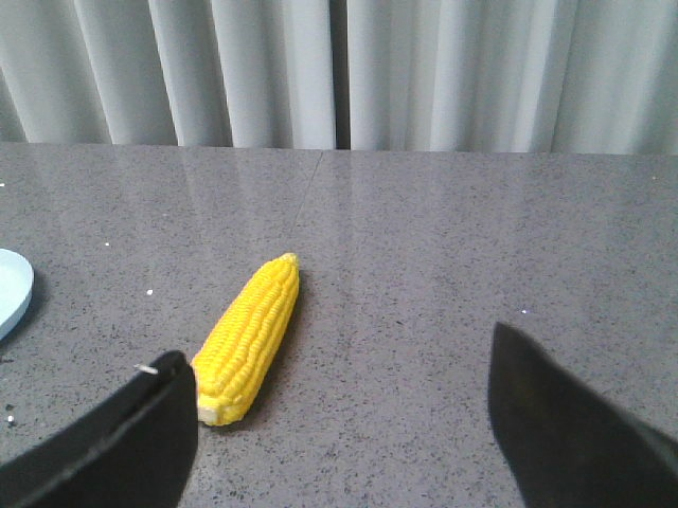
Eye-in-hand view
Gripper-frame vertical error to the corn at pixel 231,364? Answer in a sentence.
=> The TCP, moving up or down in the tool frame to center on the corn at pixel 231,364, needs to go 12.5 centimetres down.
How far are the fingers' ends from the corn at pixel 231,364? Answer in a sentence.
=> Distance from the claw tips to the corn at pixel 231,364 is estimated at 24.3 centimetres.
